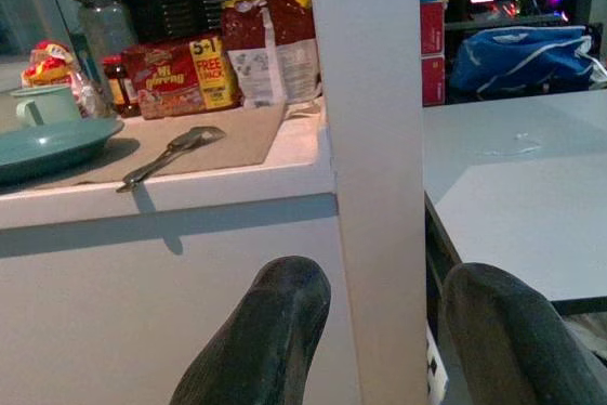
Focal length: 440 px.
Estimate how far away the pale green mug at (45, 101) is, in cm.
62.5
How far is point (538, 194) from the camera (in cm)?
50.6
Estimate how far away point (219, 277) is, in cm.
50.8
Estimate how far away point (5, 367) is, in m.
0.57
